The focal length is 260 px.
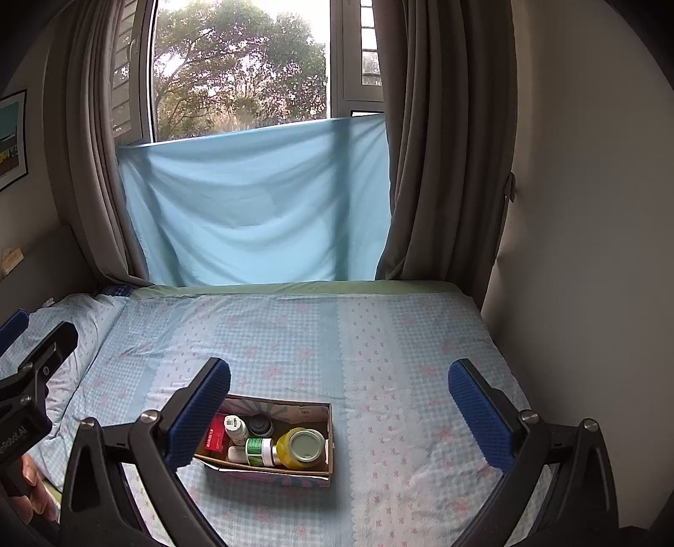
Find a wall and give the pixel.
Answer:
(590, 211)

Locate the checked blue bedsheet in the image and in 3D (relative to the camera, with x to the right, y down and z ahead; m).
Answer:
(379,345), at (0.128, 0.173, 0.759)

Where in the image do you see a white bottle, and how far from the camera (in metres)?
(236, 429), 0.450 metres

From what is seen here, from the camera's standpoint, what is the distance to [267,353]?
2.419 feet

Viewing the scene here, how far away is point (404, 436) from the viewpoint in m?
0.529

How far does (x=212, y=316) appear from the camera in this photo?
85.6 cm

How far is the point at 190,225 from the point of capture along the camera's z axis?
3.457 ft

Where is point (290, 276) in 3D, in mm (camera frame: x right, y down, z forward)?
(-227, -58, 1225)

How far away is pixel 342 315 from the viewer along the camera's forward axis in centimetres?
86.5

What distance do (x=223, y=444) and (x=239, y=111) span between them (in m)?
1.149

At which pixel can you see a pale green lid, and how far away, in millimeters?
(301,452), 438 millimeters

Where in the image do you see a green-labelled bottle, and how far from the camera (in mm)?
[259, 451], 446 mm

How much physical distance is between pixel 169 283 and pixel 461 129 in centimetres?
157.4

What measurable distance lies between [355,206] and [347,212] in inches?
1.69

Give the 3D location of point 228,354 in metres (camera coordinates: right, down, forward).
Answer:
(-0.336, 0.205, 0.732)

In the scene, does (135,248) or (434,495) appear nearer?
(434,495)

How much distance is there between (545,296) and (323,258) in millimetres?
948

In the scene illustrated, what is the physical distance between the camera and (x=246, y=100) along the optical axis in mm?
796

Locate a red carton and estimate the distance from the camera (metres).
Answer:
(216, 438), 0.476 metres

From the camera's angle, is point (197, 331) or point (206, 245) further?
point (206, 245)

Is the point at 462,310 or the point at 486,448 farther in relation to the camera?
the point at 462,310

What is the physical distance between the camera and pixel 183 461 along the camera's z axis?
6.4cm

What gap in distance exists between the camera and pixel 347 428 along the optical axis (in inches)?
21.86
